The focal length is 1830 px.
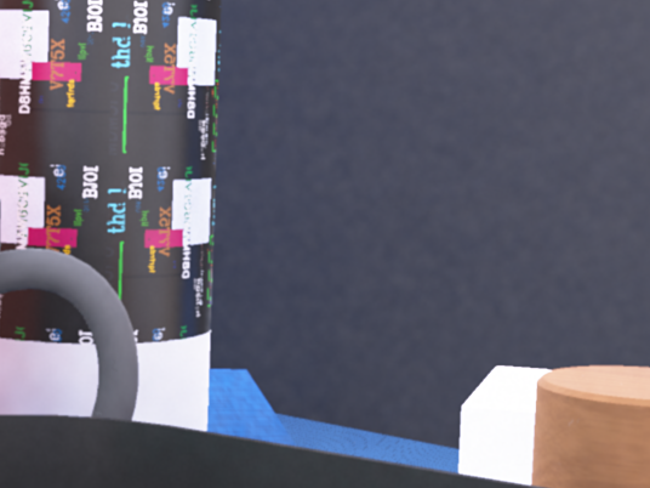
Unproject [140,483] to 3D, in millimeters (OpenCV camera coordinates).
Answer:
(-42, 54, 413)

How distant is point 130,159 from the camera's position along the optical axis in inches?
22.46

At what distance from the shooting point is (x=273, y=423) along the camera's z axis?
0.67 metres

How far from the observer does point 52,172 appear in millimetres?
566

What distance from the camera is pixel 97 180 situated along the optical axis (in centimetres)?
56.8

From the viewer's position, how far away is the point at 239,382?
2.481 ft

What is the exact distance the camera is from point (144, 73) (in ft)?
1.87

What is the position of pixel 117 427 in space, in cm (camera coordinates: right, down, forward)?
(-4.7, 4.2, 41.4)

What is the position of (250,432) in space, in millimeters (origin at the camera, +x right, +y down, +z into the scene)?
(-26, 67, 648)

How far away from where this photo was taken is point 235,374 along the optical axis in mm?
778

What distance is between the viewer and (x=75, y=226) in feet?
1.86

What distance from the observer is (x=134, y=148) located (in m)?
0.57
